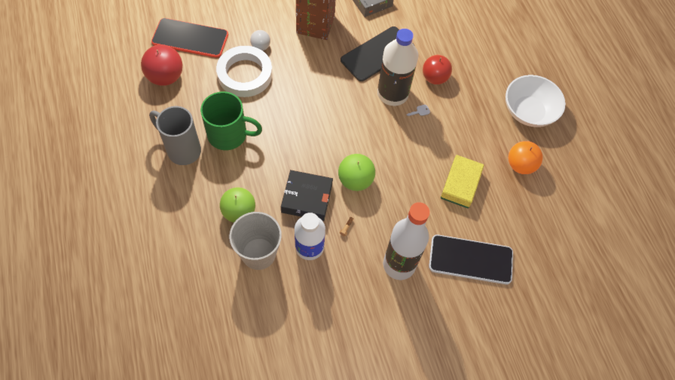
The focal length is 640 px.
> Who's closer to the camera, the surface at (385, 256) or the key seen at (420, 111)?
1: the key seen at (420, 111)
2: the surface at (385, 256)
2
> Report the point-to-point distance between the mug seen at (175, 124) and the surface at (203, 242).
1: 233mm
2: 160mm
1
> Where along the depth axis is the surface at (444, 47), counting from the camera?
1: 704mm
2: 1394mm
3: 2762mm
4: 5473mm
2
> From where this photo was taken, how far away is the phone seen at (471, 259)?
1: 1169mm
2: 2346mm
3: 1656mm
1
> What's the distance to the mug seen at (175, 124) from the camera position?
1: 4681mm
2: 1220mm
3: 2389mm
2
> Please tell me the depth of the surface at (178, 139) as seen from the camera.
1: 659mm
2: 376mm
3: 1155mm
3
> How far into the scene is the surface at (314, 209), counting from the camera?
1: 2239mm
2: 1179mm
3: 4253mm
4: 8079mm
2
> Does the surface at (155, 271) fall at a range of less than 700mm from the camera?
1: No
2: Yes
1
